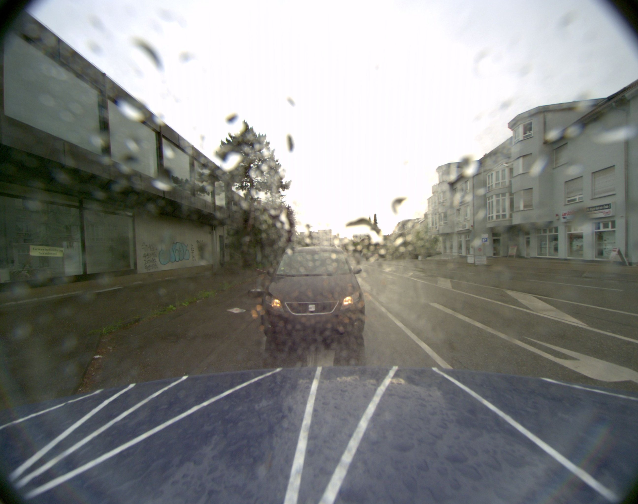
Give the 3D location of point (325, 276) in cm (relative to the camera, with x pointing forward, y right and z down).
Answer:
(507, 11, 50)

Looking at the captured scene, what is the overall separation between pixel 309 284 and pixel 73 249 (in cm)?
886

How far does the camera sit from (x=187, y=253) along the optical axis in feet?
45.4

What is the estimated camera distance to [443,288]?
9149mm

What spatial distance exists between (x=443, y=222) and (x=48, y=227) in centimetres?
3856

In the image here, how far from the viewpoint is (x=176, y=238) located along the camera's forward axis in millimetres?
12844

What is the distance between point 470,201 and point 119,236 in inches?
1190

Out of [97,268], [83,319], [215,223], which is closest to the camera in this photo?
[83,319]

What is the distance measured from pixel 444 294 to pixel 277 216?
23.9 meters

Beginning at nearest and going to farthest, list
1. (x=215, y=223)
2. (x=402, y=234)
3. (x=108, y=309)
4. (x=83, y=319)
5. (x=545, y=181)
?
1. (x=83, y=319)
2. (x=108, y=309)
3. (x=215, y=223)
4. (x=545, y=181)
5. (x=402, y=234)

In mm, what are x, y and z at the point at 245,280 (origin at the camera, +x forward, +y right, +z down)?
(12672, -4248, 1473)

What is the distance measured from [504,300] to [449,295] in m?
1.52

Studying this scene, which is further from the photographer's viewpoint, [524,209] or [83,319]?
[524,209]

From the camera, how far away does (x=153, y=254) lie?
11.1m

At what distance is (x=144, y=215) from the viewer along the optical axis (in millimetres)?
10589

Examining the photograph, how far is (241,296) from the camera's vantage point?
340 inches

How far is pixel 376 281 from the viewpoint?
11.8 m

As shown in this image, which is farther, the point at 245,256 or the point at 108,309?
the point at 245,256

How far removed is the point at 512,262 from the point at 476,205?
25.1 feet

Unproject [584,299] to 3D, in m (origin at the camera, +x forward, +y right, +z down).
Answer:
(6.50, 7.66, 1.31)

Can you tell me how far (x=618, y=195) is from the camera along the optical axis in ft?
42.8

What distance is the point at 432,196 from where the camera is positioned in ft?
106

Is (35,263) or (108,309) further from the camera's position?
(35,263)
